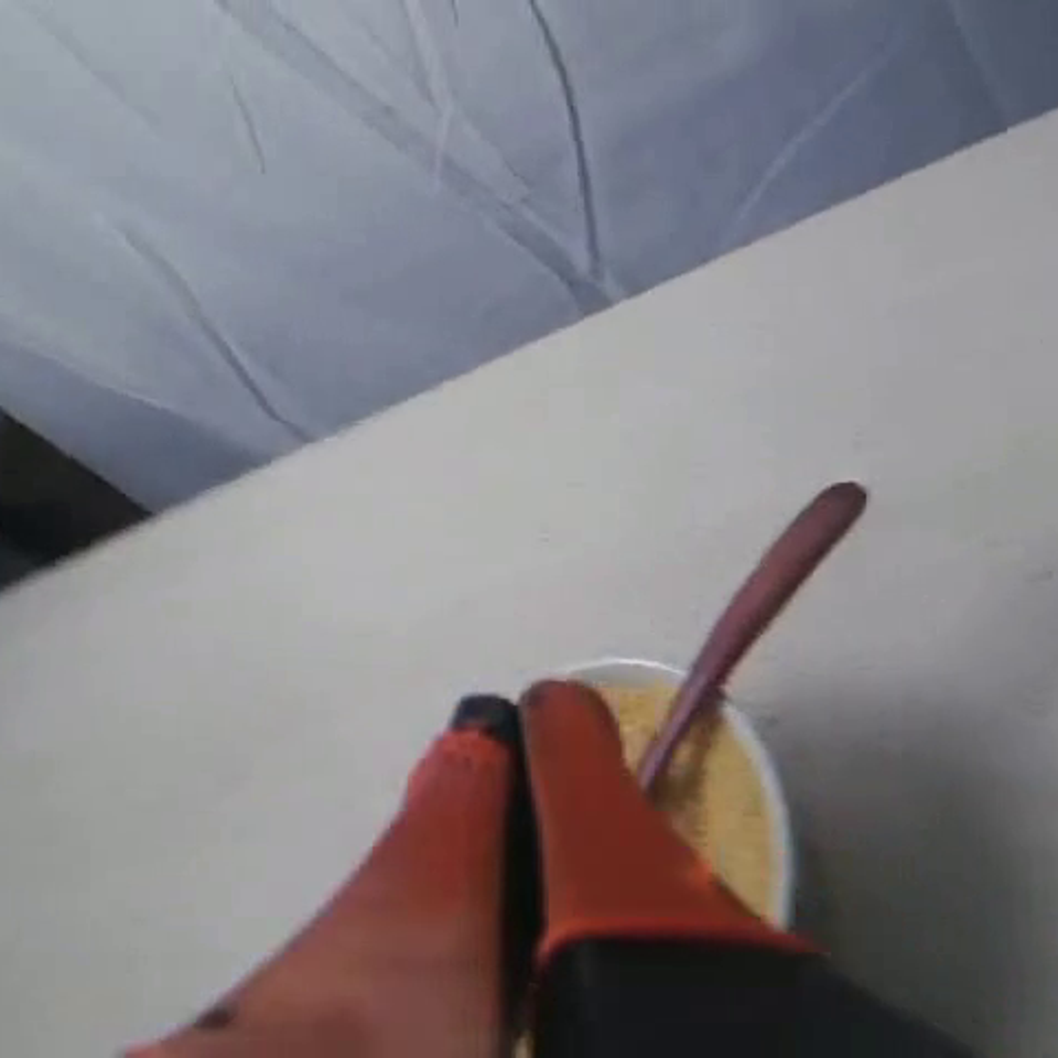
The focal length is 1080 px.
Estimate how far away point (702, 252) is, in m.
0.650
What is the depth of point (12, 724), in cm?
70.8
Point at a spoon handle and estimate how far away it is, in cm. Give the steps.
Position in the image: (829, 516)
Edges: (641, 758), (851, 483)
Size in pixels = √((851 - 641)² + (758 - 483)²) = 346 px
Real size ≈ 9.3 cm
Depth = focal length · real size / size in pixels = 1080 · 9.3 / 346 = 29.0 cm
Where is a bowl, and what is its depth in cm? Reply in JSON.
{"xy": [633, 673], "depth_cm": 31.4}
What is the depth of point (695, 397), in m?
0.447
